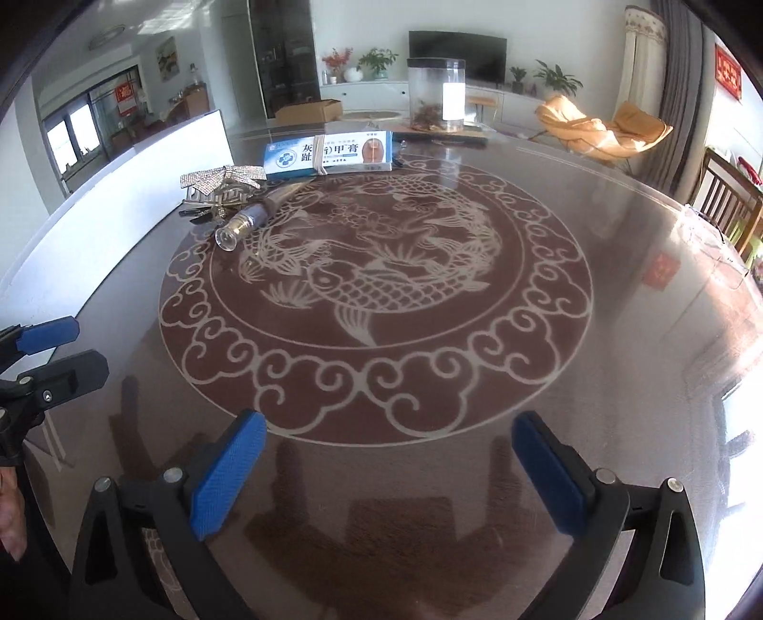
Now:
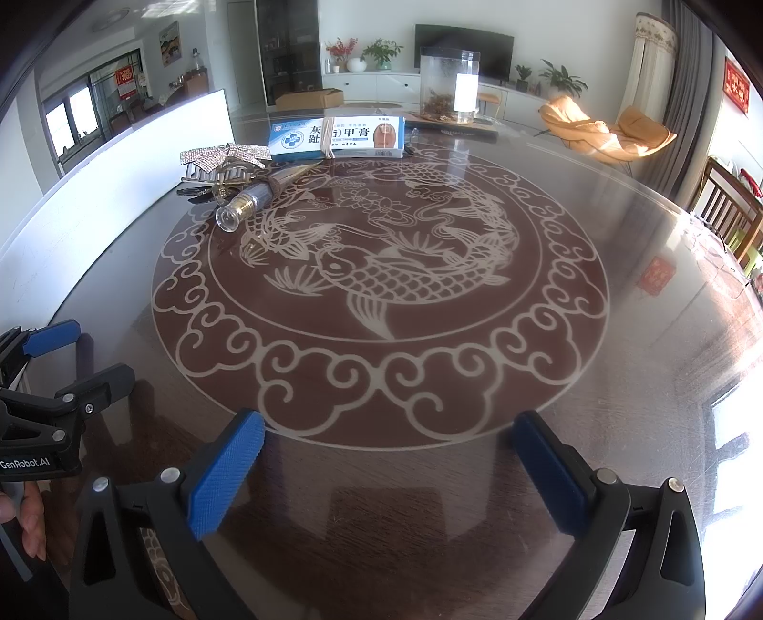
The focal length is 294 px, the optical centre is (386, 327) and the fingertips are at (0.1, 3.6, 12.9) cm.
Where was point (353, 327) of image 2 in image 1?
[340, 336]
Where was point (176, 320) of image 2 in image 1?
[182, 333]
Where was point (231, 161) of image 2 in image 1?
[228, 183]
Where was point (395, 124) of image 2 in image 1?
[382, 138]
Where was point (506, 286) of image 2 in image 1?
[485, 291]
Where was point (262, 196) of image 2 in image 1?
[258, 216]
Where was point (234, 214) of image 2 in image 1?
[232, 234]
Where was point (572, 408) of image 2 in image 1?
[548, 406]
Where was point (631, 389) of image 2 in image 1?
[613, 387]
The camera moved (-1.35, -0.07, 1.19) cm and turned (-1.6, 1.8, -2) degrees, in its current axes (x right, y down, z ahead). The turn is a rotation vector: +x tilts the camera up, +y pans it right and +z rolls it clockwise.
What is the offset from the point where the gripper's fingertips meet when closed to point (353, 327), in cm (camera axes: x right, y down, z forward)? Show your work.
Match in image 1: (340, 336)
Lens distortion: small
Corrected for the turn = (340, 336) rotated by (1.6, -1.8, 2) degrees = (330, 326)
Shift in x = 330 - 353 = -23 px
Pixels from centre = 330 - 386 = -56 px
Depth = (focal length * move right - pixels from centre * move ahead) / shift = (294 * (-1.35) - (-56) * 1.19) / (-23) = (-396.9 - (-66.64)) / (-23) = -330.26 / (-23) = 14.4 cm
Right of the camera = (x - centre x) * depth / focal length = (353 - 386) * 14.4 / 294 = -1.6 cm
Down from the camera = (y - centre y) * depth / focal length = (327 - 327) * 14.4 / 294 = 0.0 cm
Offset = (right, down, depth) - fingertips = (-1.6, 0.0, 14.4) - (0.1, 3.6, 12.9) = (-1.7, -3.6, 1.5) cm
Would closing now pinch that exact spot? no
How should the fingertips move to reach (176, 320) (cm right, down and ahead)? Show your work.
Match in image 1: (182, 333)
Lens distortion: too large to triangulate
Depth by eye: about 14.4 cm
Right of the camera: about -12.7 cm
Down from the camera: about -0.5 cm
Offset = (right, down, depth) - fingertips = (-12.7, -0.5, 14.4) - (0.1, 3.6, 12.9) = (-12.8, -4.1, 1.5) cm
Would closing now pinch that exact spot? no
